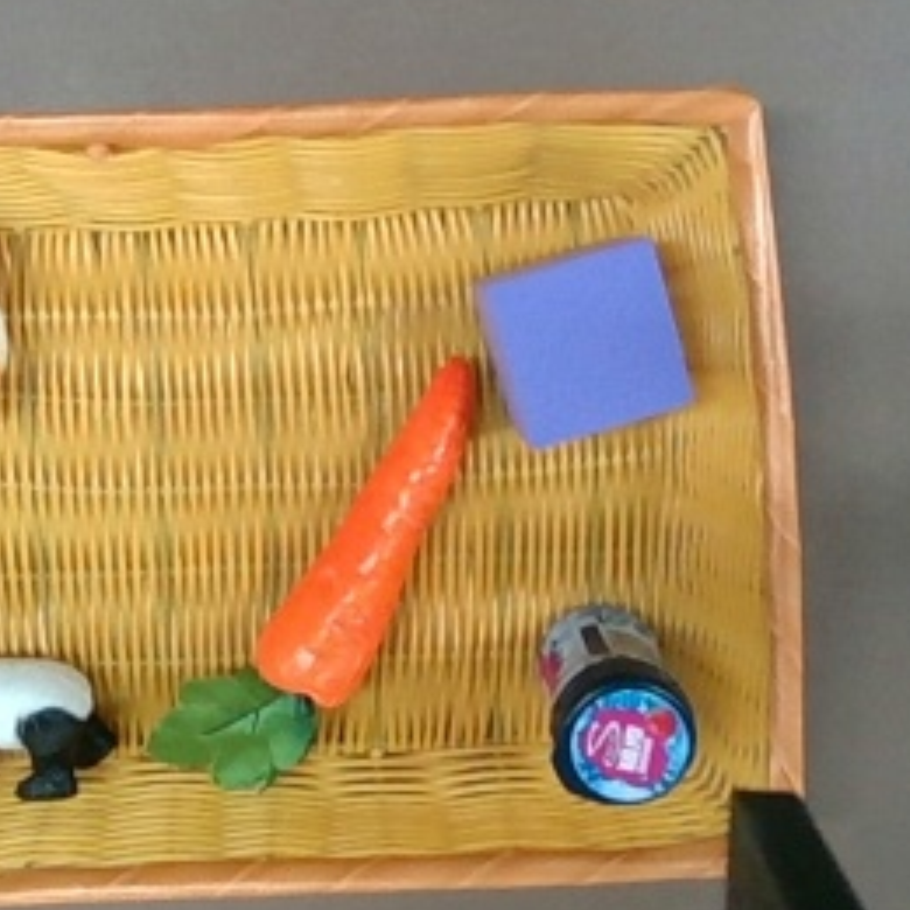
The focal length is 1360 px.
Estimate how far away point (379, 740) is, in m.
0.544
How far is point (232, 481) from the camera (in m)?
0.537
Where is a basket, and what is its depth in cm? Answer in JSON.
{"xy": [236, 288], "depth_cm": 53.2}
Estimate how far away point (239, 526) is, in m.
0.539
